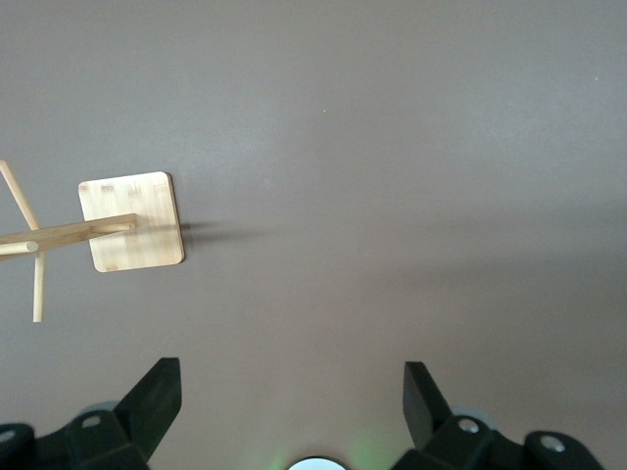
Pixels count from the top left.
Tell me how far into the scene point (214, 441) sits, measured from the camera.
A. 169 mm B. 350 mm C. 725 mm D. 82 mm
C
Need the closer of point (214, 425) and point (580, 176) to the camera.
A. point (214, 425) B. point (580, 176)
B
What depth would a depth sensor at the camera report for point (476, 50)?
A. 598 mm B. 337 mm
A
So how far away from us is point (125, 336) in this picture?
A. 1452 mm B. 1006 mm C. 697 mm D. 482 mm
C
